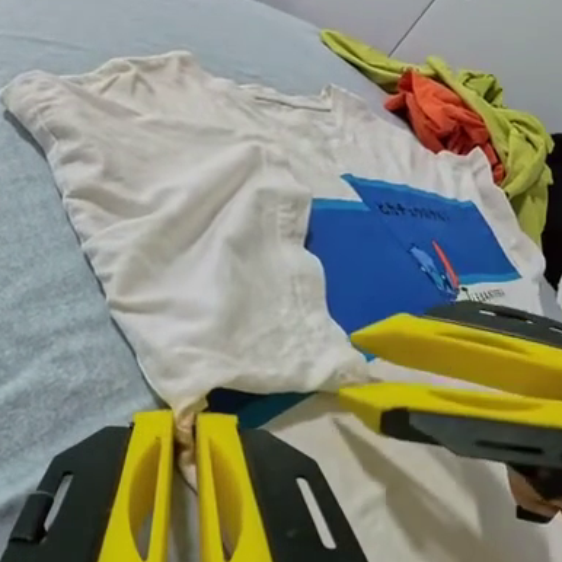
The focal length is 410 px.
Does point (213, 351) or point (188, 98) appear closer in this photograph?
point (213, 351)

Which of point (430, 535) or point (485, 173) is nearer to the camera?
point (430, 535)

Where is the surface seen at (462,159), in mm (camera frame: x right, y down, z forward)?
(303, -215, 677)

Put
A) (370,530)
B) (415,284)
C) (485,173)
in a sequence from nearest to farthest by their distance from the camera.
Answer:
(370,530) < (415,284) < (485,173)

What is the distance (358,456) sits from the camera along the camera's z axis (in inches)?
8.52

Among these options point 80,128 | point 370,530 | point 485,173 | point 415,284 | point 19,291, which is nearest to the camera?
point 19,291

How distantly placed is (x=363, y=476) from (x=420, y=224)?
32.2cm

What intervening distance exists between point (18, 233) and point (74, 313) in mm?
58

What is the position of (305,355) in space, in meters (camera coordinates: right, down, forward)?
(0.013, 0.039, 0.221)

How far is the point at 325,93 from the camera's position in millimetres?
572

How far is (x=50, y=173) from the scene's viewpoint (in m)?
0.226

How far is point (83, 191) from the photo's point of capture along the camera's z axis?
0.223 m

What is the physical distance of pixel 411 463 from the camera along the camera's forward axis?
9.33 inches

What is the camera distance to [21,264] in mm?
175

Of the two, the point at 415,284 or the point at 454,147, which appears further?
the point at 454,147

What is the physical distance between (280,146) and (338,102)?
0.225 meters

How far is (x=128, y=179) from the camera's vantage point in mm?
251

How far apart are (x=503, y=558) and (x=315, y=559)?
27.5 cm

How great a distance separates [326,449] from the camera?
8.15 inches

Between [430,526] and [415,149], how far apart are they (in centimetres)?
55.3

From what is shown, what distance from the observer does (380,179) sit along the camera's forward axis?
1.568ft

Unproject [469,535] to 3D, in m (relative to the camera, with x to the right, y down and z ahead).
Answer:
(0.139, 0.156, 0.232)
